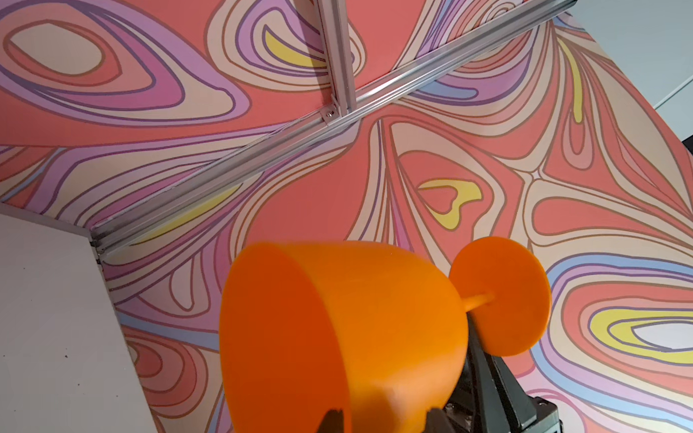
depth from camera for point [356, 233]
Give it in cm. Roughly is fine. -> 57 cm
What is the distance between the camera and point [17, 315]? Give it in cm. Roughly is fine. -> 38 cm
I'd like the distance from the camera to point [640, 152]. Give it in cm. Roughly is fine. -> 55 cm
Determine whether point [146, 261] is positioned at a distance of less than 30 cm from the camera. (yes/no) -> no
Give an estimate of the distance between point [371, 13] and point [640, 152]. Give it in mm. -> 508 mm
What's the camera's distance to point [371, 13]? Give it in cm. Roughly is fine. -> 50 cm
